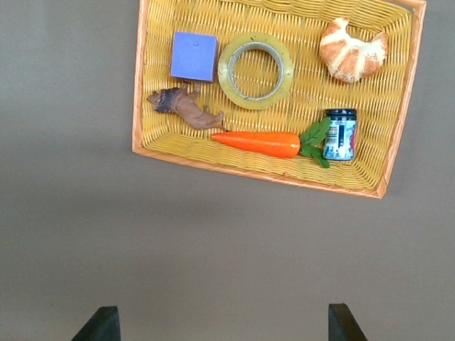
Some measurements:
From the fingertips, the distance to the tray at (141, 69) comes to 0.430 m.
